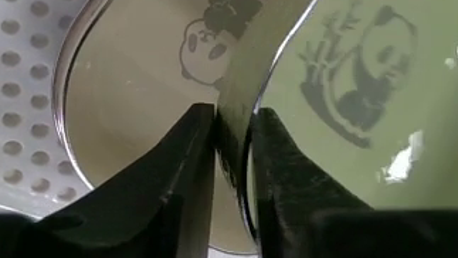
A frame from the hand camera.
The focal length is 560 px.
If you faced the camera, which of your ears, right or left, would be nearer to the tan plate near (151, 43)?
Right.
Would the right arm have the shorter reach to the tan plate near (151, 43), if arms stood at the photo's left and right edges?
No.
